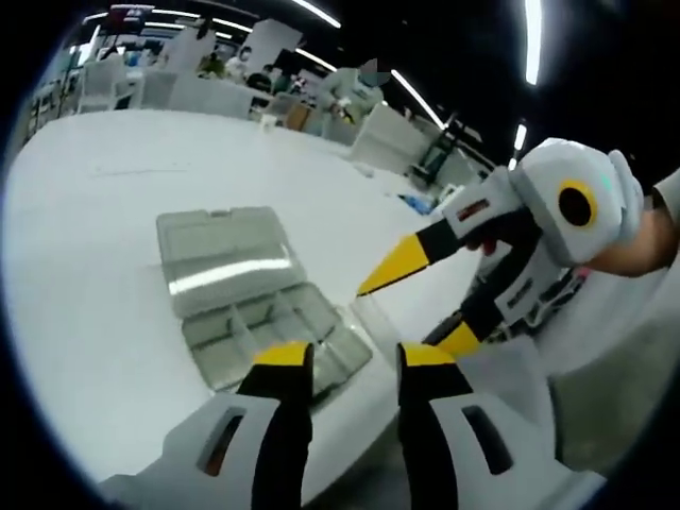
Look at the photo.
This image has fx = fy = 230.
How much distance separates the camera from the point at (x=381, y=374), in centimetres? ~26.4 cm
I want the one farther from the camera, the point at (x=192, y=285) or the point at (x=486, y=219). the point at (x=192, y=285)
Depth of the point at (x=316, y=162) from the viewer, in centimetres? ~85.2 cm
